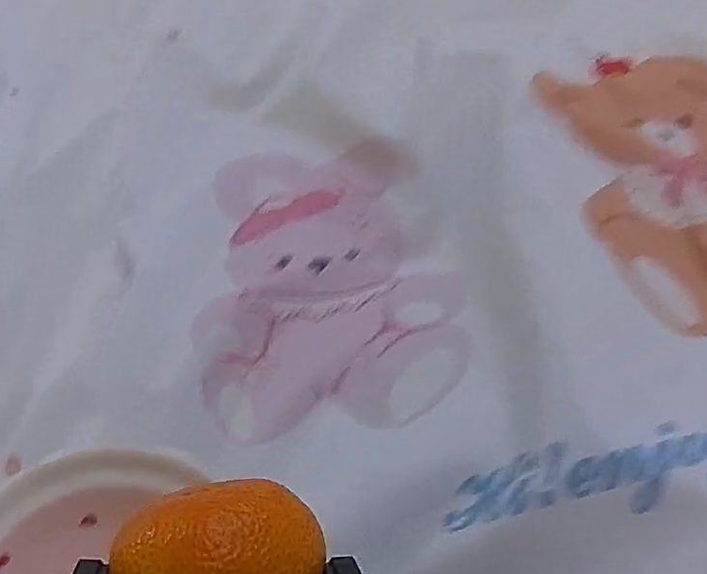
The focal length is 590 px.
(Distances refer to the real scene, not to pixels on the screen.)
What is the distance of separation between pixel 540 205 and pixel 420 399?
3.26 inches

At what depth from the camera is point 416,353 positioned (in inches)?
8.18

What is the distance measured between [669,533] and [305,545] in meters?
0.102

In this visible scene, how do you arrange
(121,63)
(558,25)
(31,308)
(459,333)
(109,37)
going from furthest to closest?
(109,37) → (121,63) → (31,308) → (558,25) → (459,333)

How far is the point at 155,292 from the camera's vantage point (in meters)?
0.264

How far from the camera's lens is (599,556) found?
0.457 feet

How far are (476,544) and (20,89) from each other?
0.497m

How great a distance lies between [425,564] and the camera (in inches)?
6.43

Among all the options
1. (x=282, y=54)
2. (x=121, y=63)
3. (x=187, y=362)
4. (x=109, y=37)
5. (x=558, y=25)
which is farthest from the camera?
(x=109, y=37)

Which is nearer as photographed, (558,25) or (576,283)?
(576,283)

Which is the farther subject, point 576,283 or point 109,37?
point 109,37

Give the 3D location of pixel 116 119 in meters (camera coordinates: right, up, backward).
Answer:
(-0.144, 0.114, -0.353)

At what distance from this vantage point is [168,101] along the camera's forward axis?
1.120 ft

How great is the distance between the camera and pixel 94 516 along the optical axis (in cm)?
20.4

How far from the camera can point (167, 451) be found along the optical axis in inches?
7.75

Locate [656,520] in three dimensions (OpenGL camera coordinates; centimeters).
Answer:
(8.5, -5.5, -13.6)

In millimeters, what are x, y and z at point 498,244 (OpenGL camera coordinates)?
(53, 17, -211)

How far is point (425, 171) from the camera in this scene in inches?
9.71

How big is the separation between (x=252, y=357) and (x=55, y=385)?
10.6 cm

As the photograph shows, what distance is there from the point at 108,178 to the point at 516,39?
23.5cm

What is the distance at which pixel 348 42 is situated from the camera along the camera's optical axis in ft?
1.031

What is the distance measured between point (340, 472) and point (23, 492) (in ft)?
0.445

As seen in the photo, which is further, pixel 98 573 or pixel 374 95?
pixel 374 95
